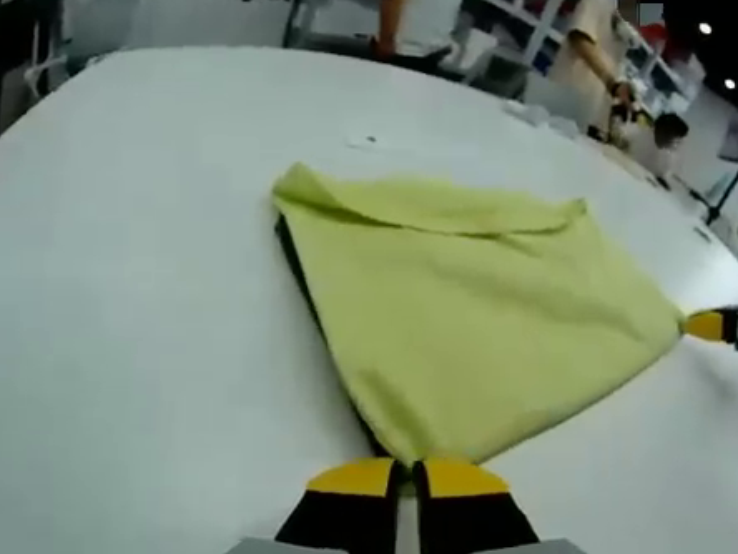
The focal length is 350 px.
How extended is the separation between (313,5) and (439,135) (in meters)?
1.63

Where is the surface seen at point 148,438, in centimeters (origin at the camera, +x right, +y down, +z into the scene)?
(-8.6, 5.9, 10.5)

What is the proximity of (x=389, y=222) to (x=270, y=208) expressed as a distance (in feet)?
0.26

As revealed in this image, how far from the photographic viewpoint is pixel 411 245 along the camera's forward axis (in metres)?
0.22

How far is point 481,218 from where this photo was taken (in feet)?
0.87

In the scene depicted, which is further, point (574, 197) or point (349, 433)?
point (574, 197)

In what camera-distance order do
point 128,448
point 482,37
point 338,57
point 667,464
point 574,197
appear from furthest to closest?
point 482,37 → point 338,57 → point 574,197 → point 667,464 → point 128,448

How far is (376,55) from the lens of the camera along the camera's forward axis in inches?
48.95

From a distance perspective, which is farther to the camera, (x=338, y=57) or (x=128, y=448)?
(x=338, y=57)

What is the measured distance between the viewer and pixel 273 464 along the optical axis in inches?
4.47

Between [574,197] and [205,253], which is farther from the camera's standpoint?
[574,197]

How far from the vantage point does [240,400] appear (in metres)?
0.13

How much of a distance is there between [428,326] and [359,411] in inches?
2.33

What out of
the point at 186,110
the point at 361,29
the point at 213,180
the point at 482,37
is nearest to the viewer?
the point at 213,180

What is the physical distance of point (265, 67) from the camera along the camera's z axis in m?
0.53

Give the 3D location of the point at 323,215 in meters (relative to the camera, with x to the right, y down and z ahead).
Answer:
(-0.029, -0.039, 0.219)

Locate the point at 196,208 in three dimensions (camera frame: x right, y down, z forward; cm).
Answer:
(-11.2, -4.5, 20.7)

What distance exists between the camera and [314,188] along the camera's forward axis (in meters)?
0.22

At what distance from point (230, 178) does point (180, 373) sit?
158 millimetres

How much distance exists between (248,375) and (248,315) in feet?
0.11

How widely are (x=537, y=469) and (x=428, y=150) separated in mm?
343

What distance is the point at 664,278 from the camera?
35.3cm

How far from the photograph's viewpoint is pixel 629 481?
0.13 m
